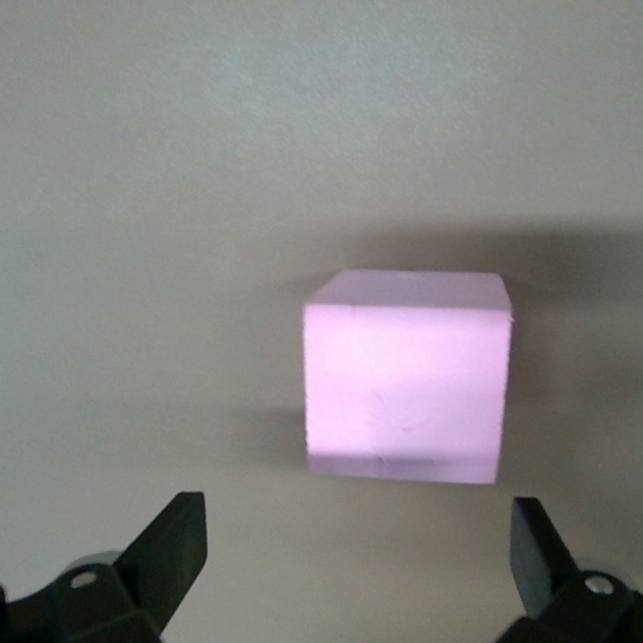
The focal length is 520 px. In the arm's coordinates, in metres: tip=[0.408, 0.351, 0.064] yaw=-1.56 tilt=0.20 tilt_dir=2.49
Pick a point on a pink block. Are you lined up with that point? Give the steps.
Pink block: at (406, 348)
Going straight down, the gripper lands at: (387, 426)
Error right in the picture ≈ 0.015 m
Error up in the picture ≈ 0.055 m
Picture right, in the arm's axes = (cos(yaw), sin(yaw)) = (cos(-1.56), sin(-1.56)) = (0.011, -1.000)
Picture up, in the arm's axes = (-sin(yaw), cos(yaw)) = (1.000, 0.011)
Move = error right × picture right + error up × picture up = 0.015 × (0.011, -1.000) + 0.055 × (1.000, 0.011) = (0.055, -0.014) m
Target = tip + move = (0.408, 0.351) + (0.055, -0.014) = (0.463, 0.337) m
Length of the move = √(0.055² + (-0.014)²) = 0.057 m
Lined up (within 0.02 m)? 0.057 ≥ 0.02, so no
